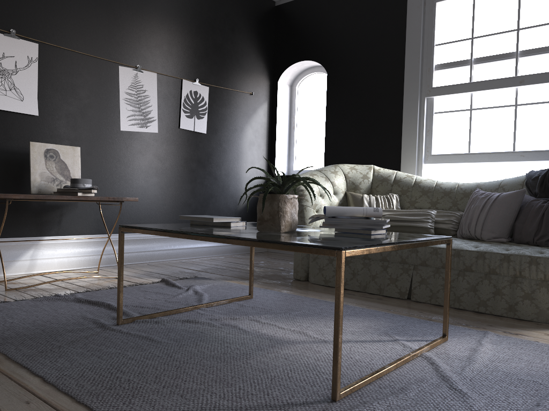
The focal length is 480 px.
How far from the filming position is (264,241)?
6.34 ft

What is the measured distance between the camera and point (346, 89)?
19.5ft

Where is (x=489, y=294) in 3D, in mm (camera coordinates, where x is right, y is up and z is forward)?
(1468, -542, 3250)

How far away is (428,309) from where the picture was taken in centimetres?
331

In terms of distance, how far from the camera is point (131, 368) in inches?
78.1

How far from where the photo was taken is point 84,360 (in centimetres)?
206

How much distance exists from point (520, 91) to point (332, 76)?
2.27 meters

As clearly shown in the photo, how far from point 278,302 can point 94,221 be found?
2.37 m

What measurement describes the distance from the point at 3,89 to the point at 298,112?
12.7 ft

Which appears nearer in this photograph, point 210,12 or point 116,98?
point 116,98

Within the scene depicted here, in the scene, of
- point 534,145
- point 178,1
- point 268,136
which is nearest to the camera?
point 534,145

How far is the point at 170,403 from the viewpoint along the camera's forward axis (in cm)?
166

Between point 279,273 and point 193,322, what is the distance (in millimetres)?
2063

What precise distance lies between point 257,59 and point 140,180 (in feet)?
8.19

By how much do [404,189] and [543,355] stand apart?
2.53 meters

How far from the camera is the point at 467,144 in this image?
4.96 metres

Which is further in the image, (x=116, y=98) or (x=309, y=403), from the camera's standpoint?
(x=116, y=98)

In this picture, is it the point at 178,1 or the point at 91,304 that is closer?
the point at 91,304

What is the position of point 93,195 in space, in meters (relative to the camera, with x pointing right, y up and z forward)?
(-1.56, 0.17, 4.08)

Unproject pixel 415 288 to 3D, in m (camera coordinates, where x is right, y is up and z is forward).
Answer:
(1.06, -0.55, 3.58)

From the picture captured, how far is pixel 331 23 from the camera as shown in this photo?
6.08m

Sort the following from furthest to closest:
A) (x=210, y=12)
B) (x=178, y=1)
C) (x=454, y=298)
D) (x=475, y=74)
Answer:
(x=210, y=12) → (x=178, y=1) → (x=475, y=74) → (x=454, y=298)

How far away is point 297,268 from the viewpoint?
4.35 metres
